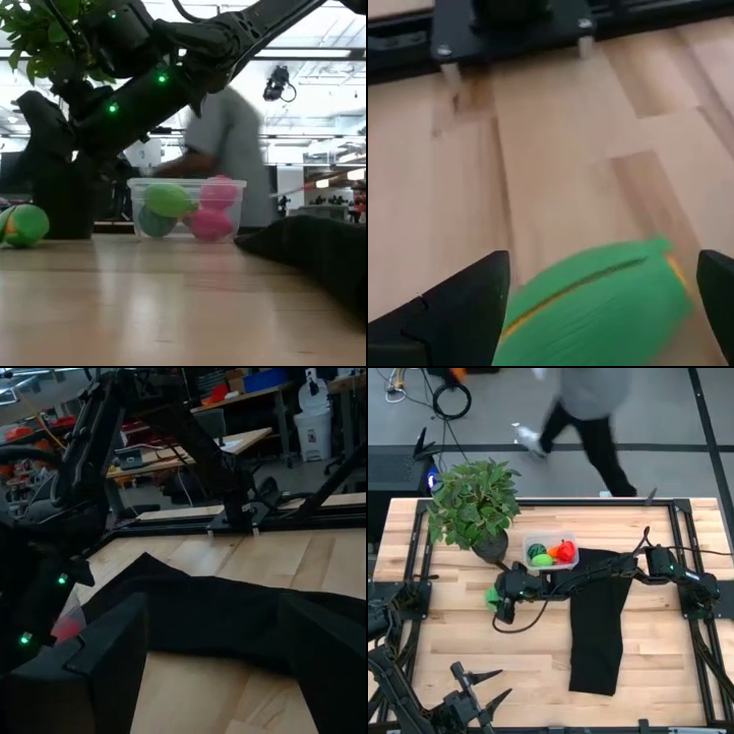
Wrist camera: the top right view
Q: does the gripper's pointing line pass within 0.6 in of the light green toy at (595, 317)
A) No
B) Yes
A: A)
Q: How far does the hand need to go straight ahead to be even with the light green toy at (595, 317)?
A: 1.5 cm
